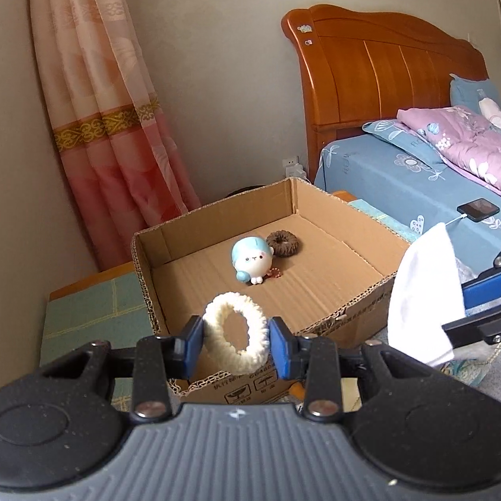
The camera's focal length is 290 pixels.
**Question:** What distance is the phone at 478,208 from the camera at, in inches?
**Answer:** Around 23.0in.

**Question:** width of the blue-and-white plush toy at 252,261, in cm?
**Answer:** Maybe 4.6cm.

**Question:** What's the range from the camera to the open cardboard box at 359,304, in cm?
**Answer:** Maybe 21.1cm.

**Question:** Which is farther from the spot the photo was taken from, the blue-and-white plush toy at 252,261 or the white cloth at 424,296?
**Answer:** My answer is the blue-and-white plush toy.

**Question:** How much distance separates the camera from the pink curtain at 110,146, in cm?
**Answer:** Around 66.7cm.

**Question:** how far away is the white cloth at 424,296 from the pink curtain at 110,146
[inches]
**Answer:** Somewhere around 29.3in.

